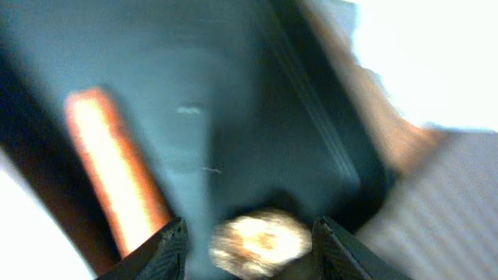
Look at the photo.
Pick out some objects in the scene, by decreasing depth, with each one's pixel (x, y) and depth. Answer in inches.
1. gray object: [439, 221]; 9.8 in
2. beige brown object: [402, 145]; 9.3 in
3. black tray: [234, 107]; 7.6 in
4. beige brown object: [257, 245]; 6.8 in
5. beige brown object: [135, 208]; 6.5 in

